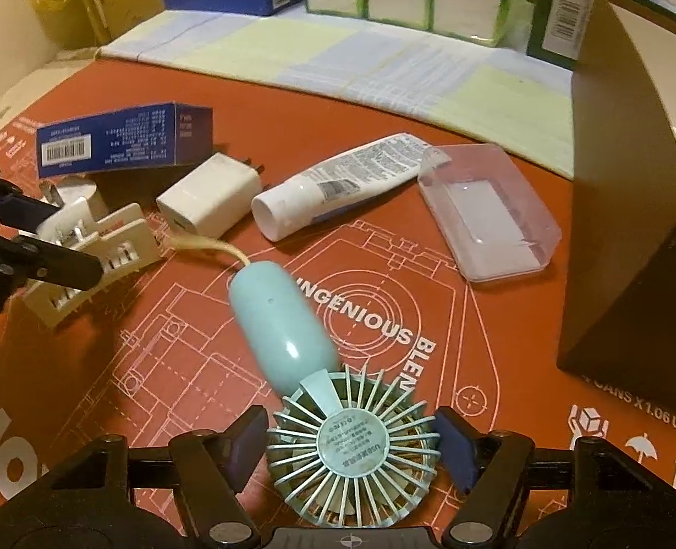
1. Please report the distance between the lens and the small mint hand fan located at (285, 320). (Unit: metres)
roughly 0.166 metres
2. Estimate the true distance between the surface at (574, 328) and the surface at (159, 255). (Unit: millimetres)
roughly 227 millimetres
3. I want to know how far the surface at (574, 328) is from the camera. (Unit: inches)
roughly 6.8 inches
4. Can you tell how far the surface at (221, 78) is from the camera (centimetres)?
roughly 36.5 centimetres
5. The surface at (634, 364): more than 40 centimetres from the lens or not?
nope
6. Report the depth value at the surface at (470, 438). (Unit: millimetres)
roughly 98 millimetres
